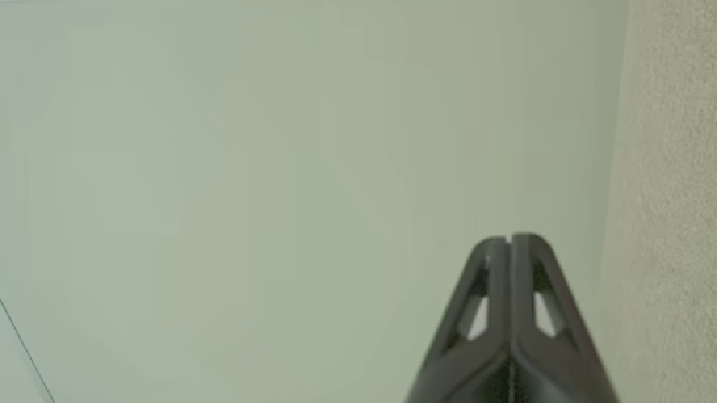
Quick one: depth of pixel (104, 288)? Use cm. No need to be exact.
112 cm

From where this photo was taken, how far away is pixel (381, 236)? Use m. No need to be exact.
1.02 m

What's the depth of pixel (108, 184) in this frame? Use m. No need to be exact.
1.02 m

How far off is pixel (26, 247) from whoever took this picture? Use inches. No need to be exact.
43 in

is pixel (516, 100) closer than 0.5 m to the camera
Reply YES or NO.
NO

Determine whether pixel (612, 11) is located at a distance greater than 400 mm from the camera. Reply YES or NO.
YES

